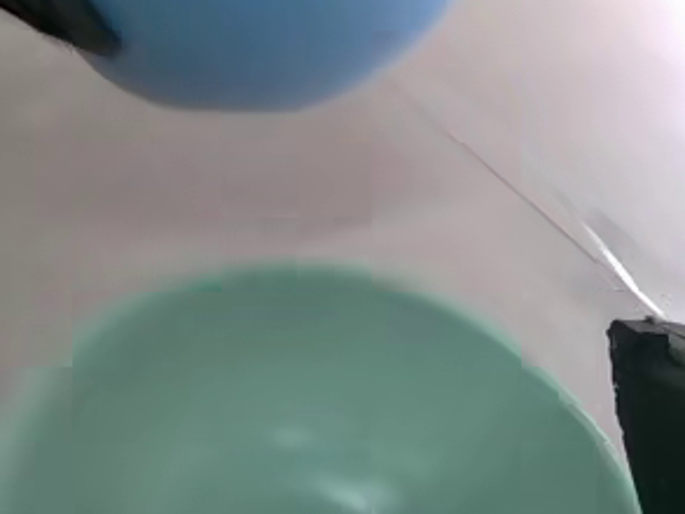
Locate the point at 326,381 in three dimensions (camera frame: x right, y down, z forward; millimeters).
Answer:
(-4, 30, 222)

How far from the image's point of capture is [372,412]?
0.223 meters

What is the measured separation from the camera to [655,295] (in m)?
0.343

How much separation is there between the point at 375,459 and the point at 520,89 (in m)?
0.245

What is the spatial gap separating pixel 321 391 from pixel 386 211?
0.380 feet

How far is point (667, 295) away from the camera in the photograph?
0.345m

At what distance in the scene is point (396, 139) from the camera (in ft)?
1.191

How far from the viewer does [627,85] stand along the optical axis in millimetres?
454

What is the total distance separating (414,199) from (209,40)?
13.0 cm

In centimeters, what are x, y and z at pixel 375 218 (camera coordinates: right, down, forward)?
(1.0, -1.3, 31.9)

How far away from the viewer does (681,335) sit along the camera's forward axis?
0.309ft

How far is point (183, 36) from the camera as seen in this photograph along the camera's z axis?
0.226 meters

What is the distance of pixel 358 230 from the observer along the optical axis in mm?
308

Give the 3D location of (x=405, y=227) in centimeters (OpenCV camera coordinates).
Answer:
(2.1, -1.0, 32.3)

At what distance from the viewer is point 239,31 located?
0.224 m
